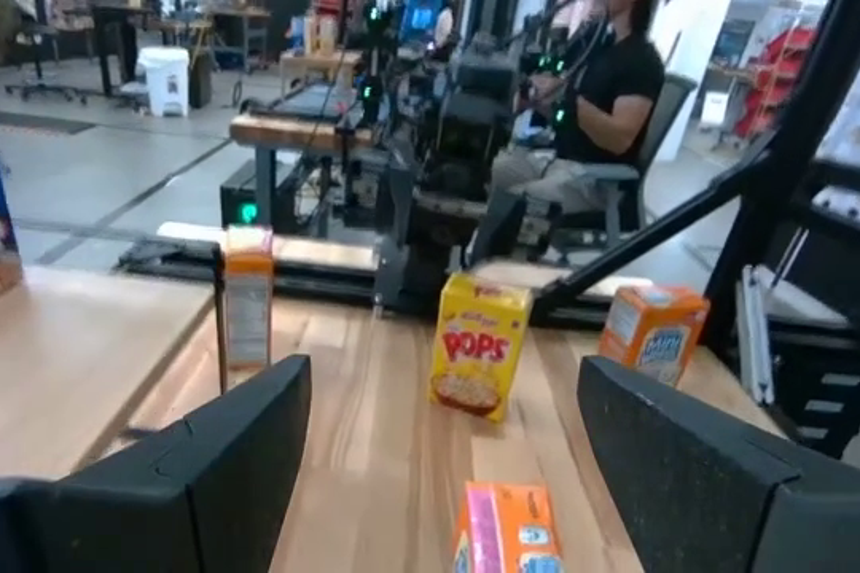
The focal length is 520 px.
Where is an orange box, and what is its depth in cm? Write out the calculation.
Pixel: (658, 312)
Edge pixels: (610, 312), (696, 342)
Apparent size = √((696 − 610)² + (342 − 312)²) = 91 px
True size ≈ 8.7 cm
Depth = focal length × true size ÷ apparent size = 520 × 8.7 ÷ 91 = 49.7 cm
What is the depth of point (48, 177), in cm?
333.5
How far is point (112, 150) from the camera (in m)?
4.003
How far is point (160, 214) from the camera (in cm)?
300.2
